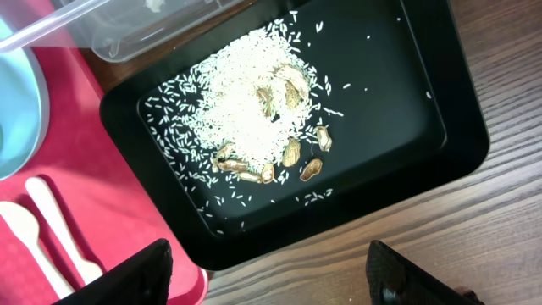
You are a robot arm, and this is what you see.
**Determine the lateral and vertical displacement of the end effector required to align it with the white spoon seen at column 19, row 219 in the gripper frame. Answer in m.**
Move the gripper 0.266m left and 0.115m down.

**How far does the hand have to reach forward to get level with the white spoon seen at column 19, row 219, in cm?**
Estimated 16.1cm.

